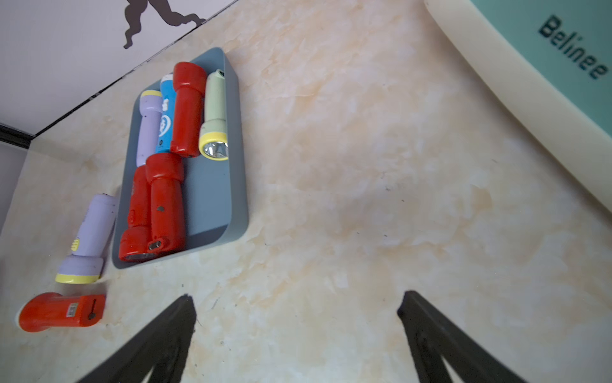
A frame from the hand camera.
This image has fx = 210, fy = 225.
With col = 1 - int(2 * x / width), which index would the red flashlight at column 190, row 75 get, column 1 or column 0?
A. column 0 B. column 1
B
If the photo were mistakenly rotated 180 degrees and then flipped top-to-bottom, which side of centre would the red flashlight be on, right or left?
A. right B. left
A
